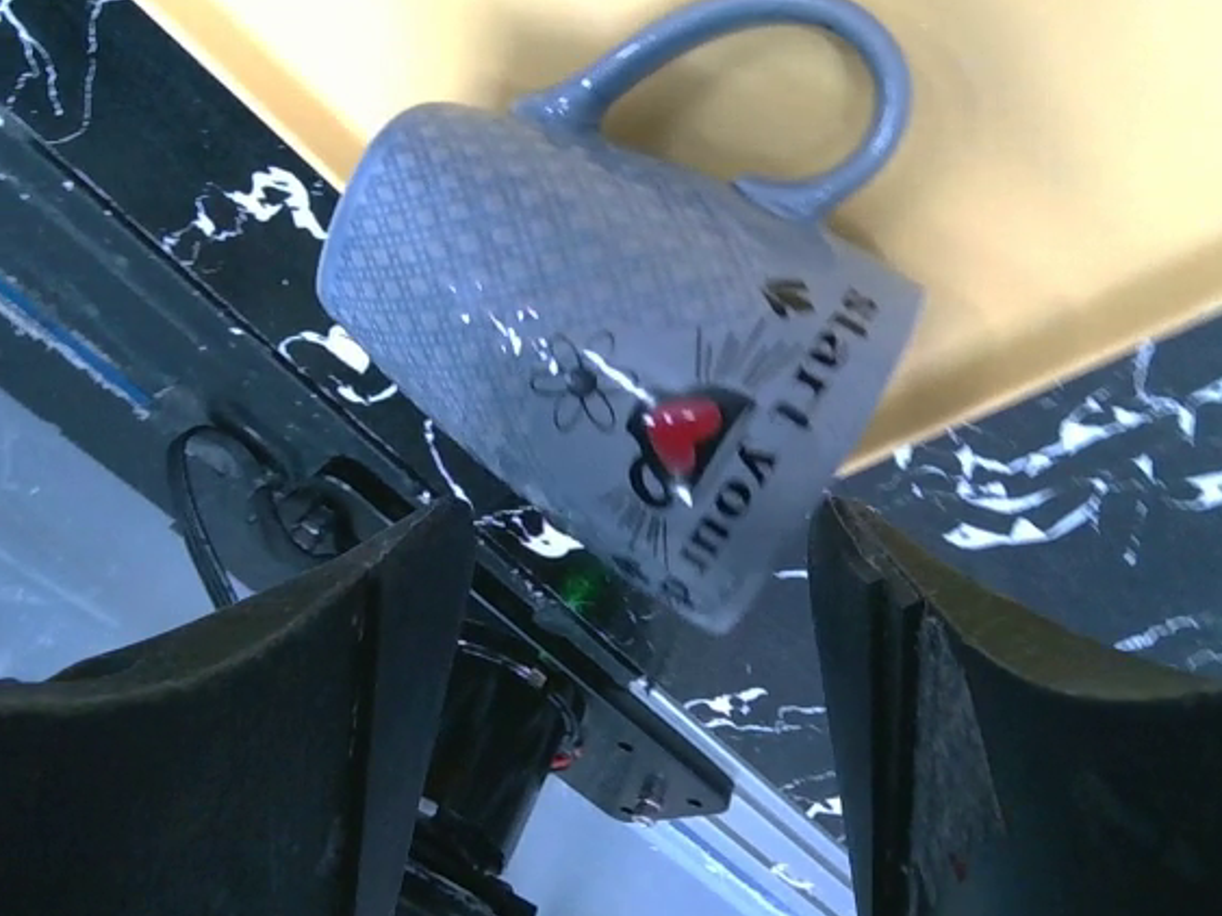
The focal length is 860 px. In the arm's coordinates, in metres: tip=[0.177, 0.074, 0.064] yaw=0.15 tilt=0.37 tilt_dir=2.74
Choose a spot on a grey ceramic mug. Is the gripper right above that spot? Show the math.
Grey ceramic mug: pixel (643, 335)
Where the gripper would land: (638, 510)
Gap right in the picture ≈ 0.003 m
Gap up in the picture ≈ 0.041 m
Picture right, in the arm's axes = (cos(yaw), sin(yaw)) = (cos(0.15), sin(0.15)) = (0.989, 0.149)
Picture up, in the arm's axes = (-sin(yaw), cos(yaw)) = (-0.149, 0.989)
Move = gap right · picture right + gap up · picture up = 0.003 · (0.989, 0.149) + 0.041 · (-0.149, 0.989) = (-0.003, 0.041) m
New position = tip + move = (0.177, 0.074) + (-0.003, 0.041) = (0.174, 0.115) m
Distance to move = √((-0.003)² + 0.041²) = 0.041 m
Lined up (within 0.02 m)? 0.041 ≥ 0.02, so no
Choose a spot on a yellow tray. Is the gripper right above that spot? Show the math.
Yellow tray: pixel (1144, 59)
Where the gripper would land: (638, 510)
Gap right in the picture ≈ 0.064 m
Gap up in the picture ≈ 0.070 m
Picture right, in the arm's axes = (cos(yaw), sin(yaw)) = (cos(0.15), sin(0.15)) = (0.989, 0.149)
Picture up, in the arm's axes = (-sin(yaw), cos(yaw)) = (-0.149, 0.989)
Move = gap right · picture right + gap up · picture up = 0.064 · (0.989, 0.149) + 0.070 · (-0.149, 0.989) = (0.053, 0.079) m
New position = tip + move = (0.177, 0.074) + (0.053, 0.079) = (0.230, 0.153) m
Distance to move = √(0.053² + 0.079²) = 0.095 m
Lined up (within 0.02 m)? 0.095 ≥ 0.02, so no
